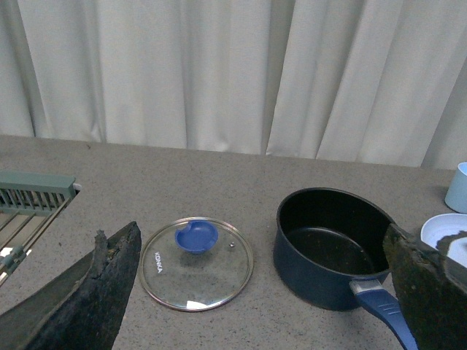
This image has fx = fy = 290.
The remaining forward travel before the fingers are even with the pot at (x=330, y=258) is 25 cm.
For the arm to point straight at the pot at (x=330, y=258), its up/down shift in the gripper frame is 27 cm down.
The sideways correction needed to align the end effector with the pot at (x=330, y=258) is 14 cm to the right.
